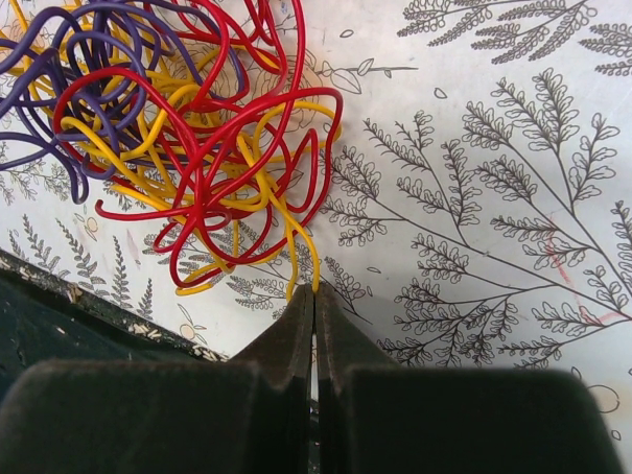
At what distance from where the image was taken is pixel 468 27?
0.115m

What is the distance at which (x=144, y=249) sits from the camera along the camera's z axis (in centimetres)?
19.0

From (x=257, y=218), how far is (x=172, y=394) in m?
0.129

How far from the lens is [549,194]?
0.376 ft

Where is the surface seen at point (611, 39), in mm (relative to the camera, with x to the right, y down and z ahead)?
(74, -50, 102)

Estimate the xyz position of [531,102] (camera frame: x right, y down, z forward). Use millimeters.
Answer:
(59, -37, 112)

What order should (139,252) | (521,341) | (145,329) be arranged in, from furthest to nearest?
(145,329) → (139,252) → (521,341)

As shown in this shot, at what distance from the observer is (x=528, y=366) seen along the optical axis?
12.6cm

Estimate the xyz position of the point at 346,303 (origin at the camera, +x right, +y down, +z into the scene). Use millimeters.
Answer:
(11, 24, 150)

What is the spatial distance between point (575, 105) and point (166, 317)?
0.179 m

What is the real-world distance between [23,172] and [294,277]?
0.556 feet

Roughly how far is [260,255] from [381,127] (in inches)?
2.44

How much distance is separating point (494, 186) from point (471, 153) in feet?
0.039

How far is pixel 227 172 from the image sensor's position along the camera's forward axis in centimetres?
13.2

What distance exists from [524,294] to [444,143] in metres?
0.052

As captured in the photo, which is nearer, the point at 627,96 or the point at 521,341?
the point at 627,96

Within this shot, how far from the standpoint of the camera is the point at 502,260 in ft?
0.405

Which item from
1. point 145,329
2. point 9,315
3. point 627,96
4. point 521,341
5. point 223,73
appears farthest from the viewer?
point 9,315

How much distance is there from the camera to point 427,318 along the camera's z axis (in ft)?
0.451

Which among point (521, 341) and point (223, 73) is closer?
point (521, 341)

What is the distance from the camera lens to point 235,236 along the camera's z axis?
0.164 meters

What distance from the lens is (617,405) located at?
0.384 feet

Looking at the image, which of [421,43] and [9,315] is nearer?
[421,43]
